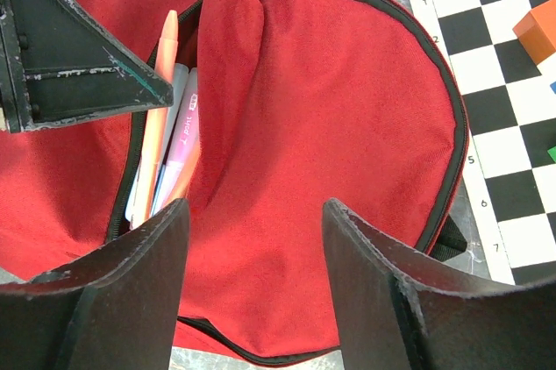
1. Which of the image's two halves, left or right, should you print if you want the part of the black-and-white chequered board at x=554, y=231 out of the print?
Left.
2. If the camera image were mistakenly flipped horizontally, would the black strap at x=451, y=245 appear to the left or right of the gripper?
Left.
